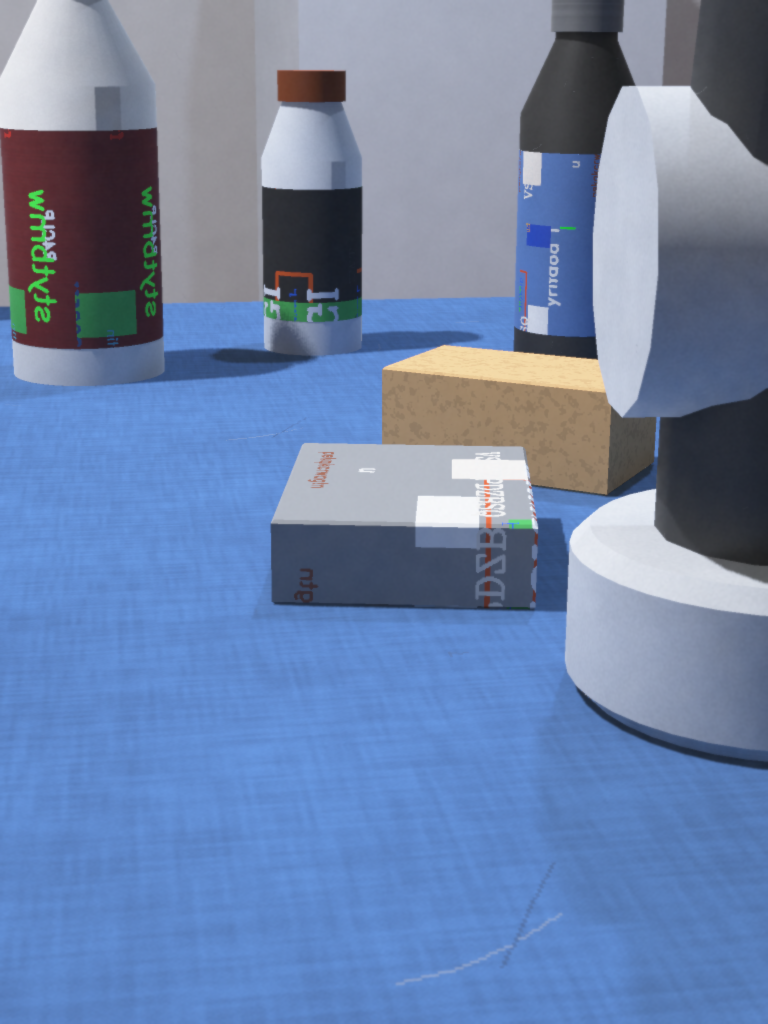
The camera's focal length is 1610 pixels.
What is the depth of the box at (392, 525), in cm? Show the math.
True size ~ 6.4 cm
Opposite edges: (271, 523), (537, 528)
Size in pixels = sqrt((537 - 271)**2 + (528 - 523)**2) = 266 px
Distance from the camera = focal length * true size / size in pixels = 1610 * 6.4 / 266 = 38.7 cm
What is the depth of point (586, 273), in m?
0.671
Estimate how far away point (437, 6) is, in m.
2.072
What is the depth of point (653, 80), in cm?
214.5
